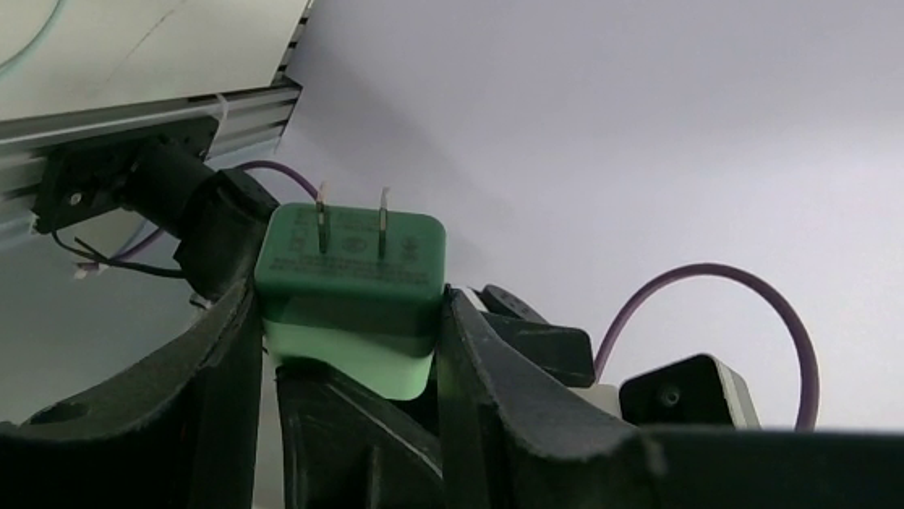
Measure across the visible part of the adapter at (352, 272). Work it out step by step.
Actual span ≈ 3.8 cm
Opposite edges: (333, 365), (365, 210)
Span in the image = √((365 − 333)² + (365 − 210)²) = 158 px
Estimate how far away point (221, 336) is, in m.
0.106
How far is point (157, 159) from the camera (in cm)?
48.7
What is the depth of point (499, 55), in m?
0.684
